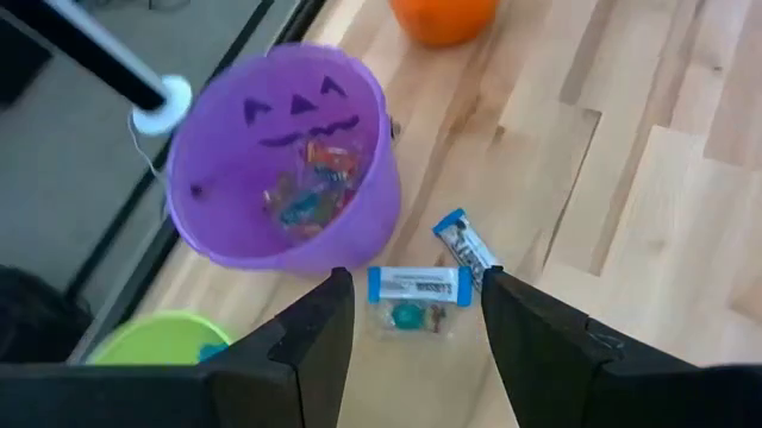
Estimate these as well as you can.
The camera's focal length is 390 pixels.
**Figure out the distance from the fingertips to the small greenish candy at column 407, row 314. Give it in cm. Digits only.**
24.1

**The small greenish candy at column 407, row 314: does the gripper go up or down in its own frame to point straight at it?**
down

